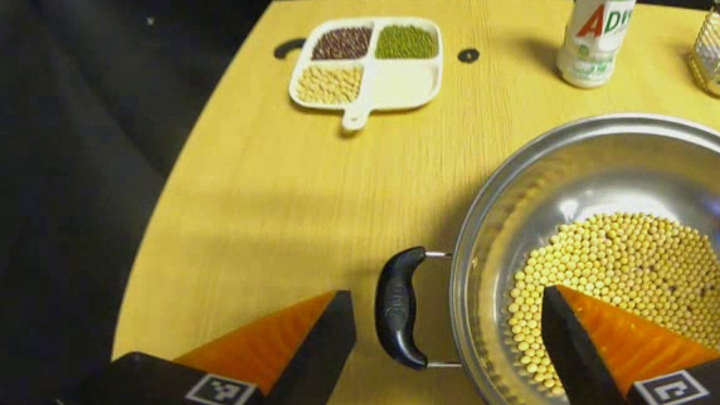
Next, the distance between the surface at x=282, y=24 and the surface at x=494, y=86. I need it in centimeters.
31.2 cm or so.
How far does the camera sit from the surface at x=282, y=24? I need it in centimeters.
It's 50.2 cm away.
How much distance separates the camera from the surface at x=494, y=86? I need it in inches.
Its depth is about 15.2 in.
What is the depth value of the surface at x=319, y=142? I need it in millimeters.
It's 374 mm away.
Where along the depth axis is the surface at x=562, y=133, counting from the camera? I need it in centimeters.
Its depth is about 25.0 cm.
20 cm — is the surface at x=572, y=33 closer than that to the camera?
No.
